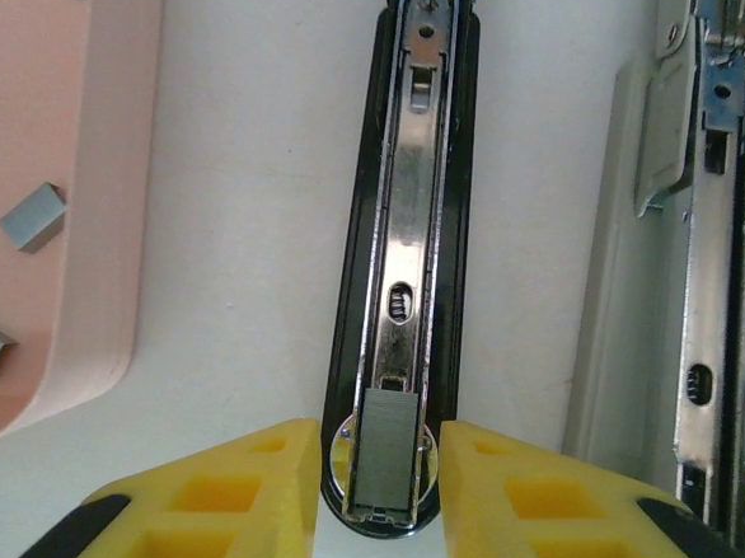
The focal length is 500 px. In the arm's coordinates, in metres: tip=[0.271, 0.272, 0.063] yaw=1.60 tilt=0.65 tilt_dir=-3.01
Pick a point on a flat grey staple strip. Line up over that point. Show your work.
Flat grey staple strip: at (385, 470)
Where the gripper would land: (386, 432)
Gap right in the image ≈ 0.000 m
Gap up in the image ≈ -0.008 m
Image right, in the arm's axes = (cos(yaw), sin(yaw)) = (cos(1.60), sin(1.60)) = (-0.029, 1.000)
Image up, in the arm's axes = (-sin(yaw), cos(yaw)) = (-1.000, -0.029)
Move = gap right · image right + gap up · image up = 0.000 · (-0.029, 1.000) + (-0.008) · (-1.000, -0.029) = (0.008, 0.000) m
Goal = tip + move = (0.271, 0.272) + (0.008, 0.000) = (0.279, 0.272) m
Distance to move = √(0.008² + 0.000²) = 0.008 m
Lined up before the move (within 0.02 m)? 0.008 < 0.02, so yes
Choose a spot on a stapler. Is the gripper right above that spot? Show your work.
Stapler: at (408, 191)
Where the gripper would land: (386, 432)
Gap right in the image ≈ 0.006 m
Gap up in the image ≈ 0.057 m
Image right, in the arm's axes = (cos(yaw), sin(yaw)) = (cos(1.60), sin(1.60)) = (-0.029, 1.000)
Image up, in the arm's axes = (-sin(yaw), cos(yaw)) = (-1.000, -0.029)
Move = gap right · image right + gap up · image up = 0.006 · (-0.029, 1.000) + 0.057 · (-1.000, -0.029) = (-0.057, 0.004) m
Goal = tip + move = (0.271, 0.272) + (-0.057, 0.004) = (0.214, 0.276) m
Distance to move = √((-0.057)² + 0.004²) = 0.057 m
Lined up (within 0.02 m)? 0.057 ≥ 0.02, so no
